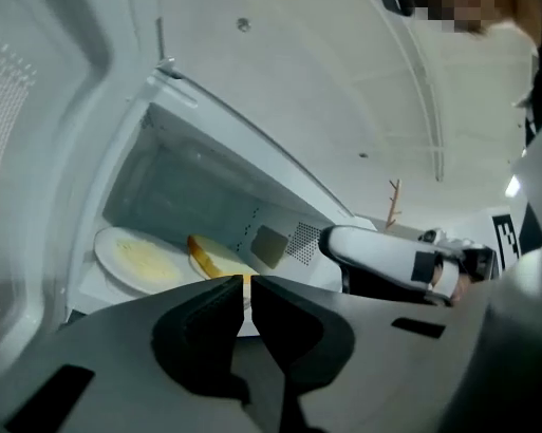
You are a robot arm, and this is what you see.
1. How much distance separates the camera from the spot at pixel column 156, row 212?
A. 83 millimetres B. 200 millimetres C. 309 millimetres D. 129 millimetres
C.
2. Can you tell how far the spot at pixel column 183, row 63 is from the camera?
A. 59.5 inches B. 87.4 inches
B.
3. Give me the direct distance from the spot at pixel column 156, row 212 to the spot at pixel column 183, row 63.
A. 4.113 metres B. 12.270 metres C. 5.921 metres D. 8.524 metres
A.
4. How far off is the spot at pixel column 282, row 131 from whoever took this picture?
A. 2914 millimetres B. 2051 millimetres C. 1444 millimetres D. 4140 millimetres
D.
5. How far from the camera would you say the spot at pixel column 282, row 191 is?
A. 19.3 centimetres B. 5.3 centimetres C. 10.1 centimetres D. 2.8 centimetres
A.
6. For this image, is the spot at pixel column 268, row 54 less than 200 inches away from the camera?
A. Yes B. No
A.
